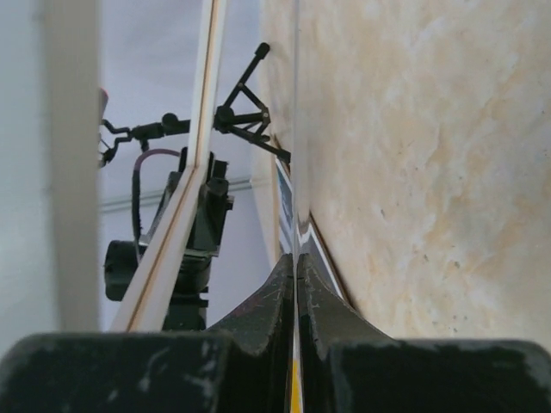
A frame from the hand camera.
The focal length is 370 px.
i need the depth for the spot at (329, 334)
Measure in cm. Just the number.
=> 7.2
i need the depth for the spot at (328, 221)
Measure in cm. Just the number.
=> 39.9
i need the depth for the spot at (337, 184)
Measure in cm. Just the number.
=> 35.0
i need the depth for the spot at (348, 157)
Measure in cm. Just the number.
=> 31.1
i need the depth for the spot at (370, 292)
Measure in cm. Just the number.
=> 31.3
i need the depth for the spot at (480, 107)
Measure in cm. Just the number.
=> 15.0
